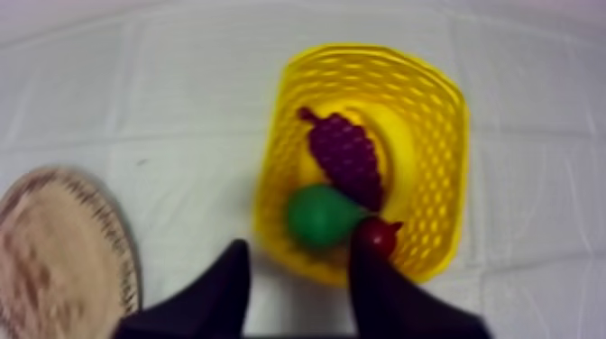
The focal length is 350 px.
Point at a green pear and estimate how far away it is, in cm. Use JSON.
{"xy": [320, 216], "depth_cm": 31.2}
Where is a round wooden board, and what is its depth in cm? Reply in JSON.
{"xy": [55, 253], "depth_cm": 36.4}
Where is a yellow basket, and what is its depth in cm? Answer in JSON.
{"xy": [445, 153], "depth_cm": 33.1}
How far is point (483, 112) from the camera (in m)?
0.405
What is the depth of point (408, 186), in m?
0.363
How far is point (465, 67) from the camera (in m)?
0.418
